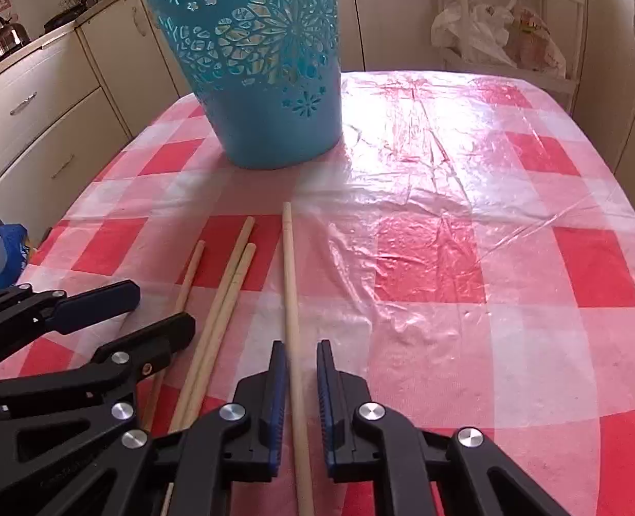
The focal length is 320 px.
Between pixel (158, 125) and pixel (527, 391), the one closer to the camera is pixel (527, 391).
Of pixel (546, 367) and pixel (384, 210), the one nearer the lens is pixel (546, 367).
From the lens, pixel (68, 326) is about 11.6 centimeters away.
Looking at pixel (254, 108) and pixel (462, 238), the camera sits closer to pixel (462, 238).
The estimated distance from pixel (254, 108) to pixel (384, 210) is 10.5 centimeters.
Pixel (68, 326) and pixel (546, 367) sit about 22.2 centimeters from each other.
